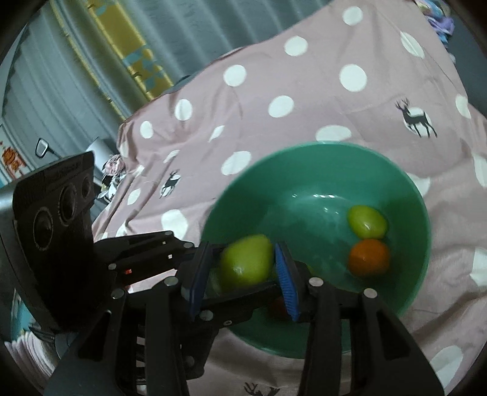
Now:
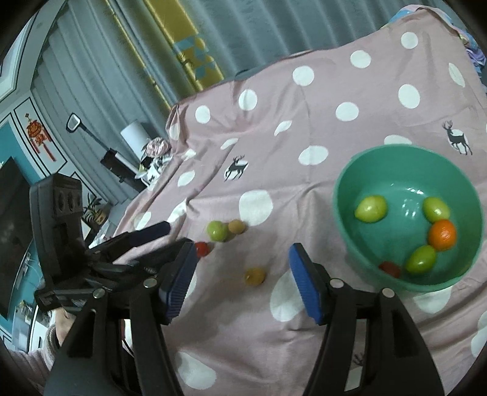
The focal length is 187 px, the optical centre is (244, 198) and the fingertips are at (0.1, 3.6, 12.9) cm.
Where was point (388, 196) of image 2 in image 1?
[304, 208]
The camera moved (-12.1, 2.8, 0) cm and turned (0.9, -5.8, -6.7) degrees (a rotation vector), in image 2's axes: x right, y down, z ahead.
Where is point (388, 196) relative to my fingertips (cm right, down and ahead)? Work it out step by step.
In image 1: (304, 208)
Lens distortion: too large to triangulate
Depth by eye ≈ 22.2 cm
Right of the camera ≈ 21.8 cm
Down from the camera ≈ -0.2 cm
Offset = (right, down, depth) − fingertips = (21.8, -0.2, 22.2) − (0.1, 3.6, 12.9) = (21.7, -3.8, 9.3) cm
If I closed now, would that point be between the fingertips? no
